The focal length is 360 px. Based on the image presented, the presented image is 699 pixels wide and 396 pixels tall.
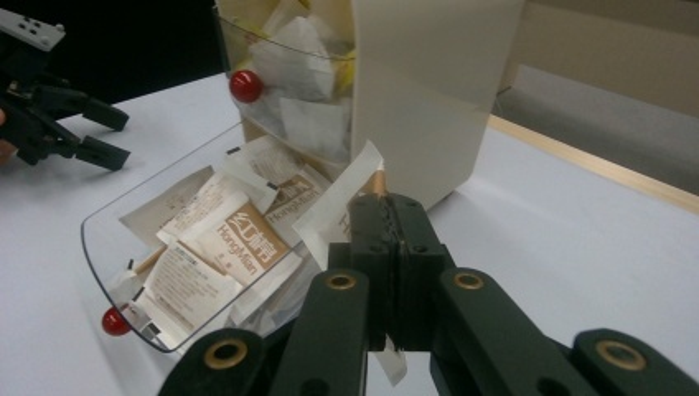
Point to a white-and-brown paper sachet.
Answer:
[347, 198]

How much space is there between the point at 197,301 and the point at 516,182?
0.301m

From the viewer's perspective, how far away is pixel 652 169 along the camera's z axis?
1.443m

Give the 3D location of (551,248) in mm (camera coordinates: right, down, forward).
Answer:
(164, 41, 289)

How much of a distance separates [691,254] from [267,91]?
0.351 metres

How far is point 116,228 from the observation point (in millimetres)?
229

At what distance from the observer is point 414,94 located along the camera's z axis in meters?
0.195

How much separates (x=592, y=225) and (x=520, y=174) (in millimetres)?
80

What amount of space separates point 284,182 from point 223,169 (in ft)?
0.136

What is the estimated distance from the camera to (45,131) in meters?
0.302

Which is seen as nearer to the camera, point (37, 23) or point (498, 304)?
point (498, 304)

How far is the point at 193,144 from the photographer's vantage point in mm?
389

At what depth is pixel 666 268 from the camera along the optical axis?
0.278 m

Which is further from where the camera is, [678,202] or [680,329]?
[678,202]

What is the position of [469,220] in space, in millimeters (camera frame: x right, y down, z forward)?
(104, 19, 309)

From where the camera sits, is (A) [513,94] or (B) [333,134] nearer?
(B) [333,134]

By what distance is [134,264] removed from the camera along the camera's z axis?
0.239m

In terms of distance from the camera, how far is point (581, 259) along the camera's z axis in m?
0.281
